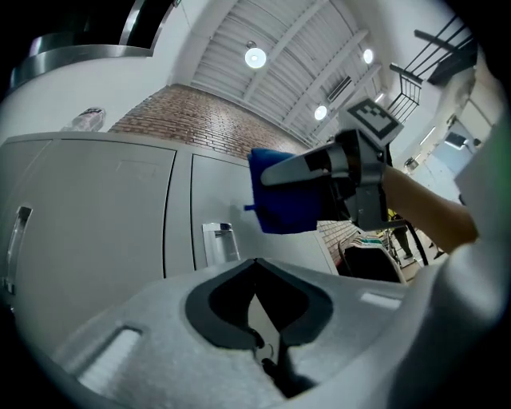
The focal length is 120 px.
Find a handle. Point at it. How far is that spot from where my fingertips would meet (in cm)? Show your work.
Where the fingertips would meet: pixel (264, 258), depth ≈ 11.0 cm
Handle: pixel (219, 241), depth ≈ 14.6 cm
Ahead = object depth - fingertip depth = 14.6 - 11.0 = 3.6 cm
Right of the fingertips ≈ -5.4 cm
Down from the fingertips ≈ -0.4 cm
Total distance = √(ahead² + right² + down²) = √(3.6² + (-5.4)² + (-0.4)²) = 6.5 cm
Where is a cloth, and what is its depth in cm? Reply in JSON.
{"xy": [287, 200], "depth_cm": 14.2}
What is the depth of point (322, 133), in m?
4.240
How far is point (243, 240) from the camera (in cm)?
16.6
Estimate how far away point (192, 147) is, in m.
0.221
